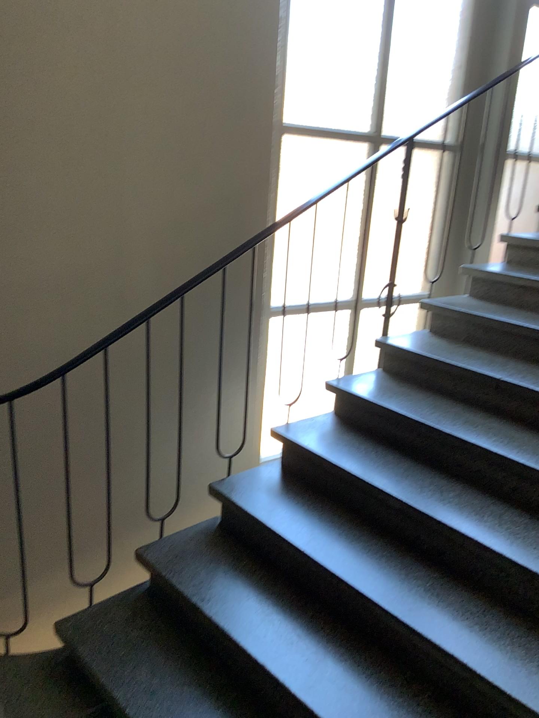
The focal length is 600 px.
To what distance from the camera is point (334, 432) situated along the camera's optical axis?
2.55 metres

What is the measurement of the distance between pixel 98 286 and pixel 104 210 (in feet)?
0.92

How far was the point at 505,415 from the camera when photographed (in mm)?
2377

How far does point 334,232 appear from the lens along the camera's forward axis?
2.91 metres

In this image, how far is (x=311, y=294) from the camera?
10.1 feet

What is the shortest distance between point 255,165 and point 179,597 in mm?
1699

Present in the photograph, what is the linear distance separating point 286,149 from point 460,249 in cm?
136

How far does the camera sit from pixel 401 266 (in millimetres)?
3459

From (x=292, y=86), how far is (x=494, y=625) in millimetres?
2406

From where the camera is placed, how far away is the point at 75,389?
2.31m

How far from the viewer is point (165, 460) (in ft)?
8.73

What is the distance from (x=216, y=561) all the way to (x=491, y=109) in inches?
112

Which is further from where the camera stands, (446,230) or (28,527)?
(446,230)

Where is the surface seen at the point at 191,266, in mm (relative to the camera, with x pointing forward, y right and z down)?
(2457, -319, -348)

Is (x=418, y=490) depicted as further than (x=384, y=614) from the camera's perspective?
Yes

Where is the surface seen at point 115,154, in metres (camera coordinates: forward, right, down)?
(2.15, -0.55, -0.71)

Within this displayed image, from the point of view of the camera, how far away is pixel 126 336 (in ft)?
7.81

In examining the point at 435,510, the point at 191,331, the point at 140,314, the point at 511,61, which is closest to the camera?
the point at 435,510

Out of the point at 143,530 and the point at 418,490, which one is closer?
the point at 418,490

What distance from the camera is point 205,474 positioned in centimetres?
279

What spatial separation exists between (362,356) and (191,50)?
1.80m

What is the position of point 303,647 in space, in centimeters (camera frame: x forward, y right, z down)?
(175, 10, 87)

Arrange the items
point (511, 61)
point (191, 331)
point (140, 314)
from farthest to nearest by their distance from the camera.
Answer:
point (511, 61)
point (191, 331)
point (140, 314)
